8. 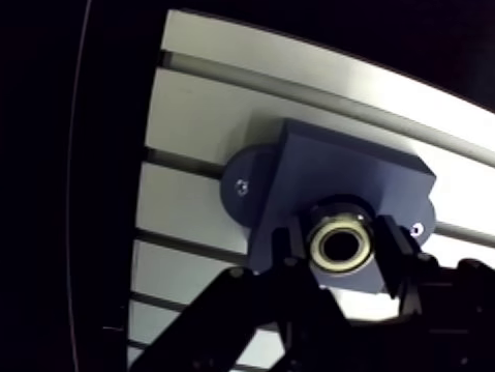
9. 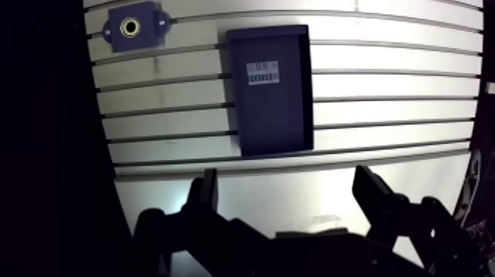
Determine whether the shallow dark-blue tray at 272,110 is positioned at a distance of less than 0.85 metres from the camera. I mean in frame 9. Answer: yes
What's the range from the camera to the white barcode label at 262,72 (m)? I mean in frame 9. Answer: 0.447 metres
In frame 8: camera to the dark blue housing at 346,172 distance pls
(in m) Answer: 0.172 metres
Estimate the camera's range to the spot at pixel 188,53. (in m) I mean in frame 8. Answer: 0.177 metres
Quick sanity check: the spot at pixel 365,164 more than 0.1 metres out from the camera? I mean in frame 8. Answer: yes
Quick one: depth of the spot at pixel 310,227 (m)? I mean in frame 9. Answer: 0.560 metres
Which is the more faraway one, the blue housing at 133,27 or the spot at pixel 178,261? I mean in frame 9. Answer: the spot at pixel 178,261
